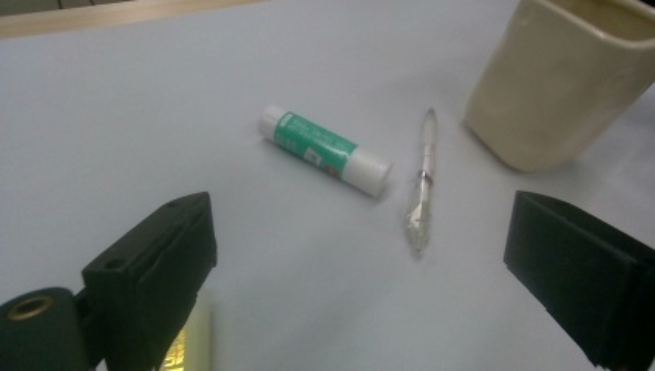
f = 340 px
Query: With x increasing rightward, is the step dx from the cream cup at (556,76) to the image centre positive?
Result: No
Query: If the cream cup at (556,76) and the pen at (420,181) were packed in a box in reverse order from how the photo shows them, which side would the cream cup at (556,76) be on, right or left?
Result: Left
